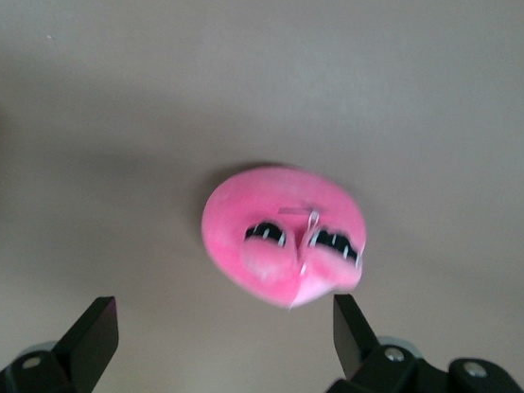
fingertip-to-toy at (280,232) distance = 150mm.
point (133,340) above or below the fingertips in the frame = Below.
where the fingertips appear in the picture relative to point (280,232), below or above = Below.
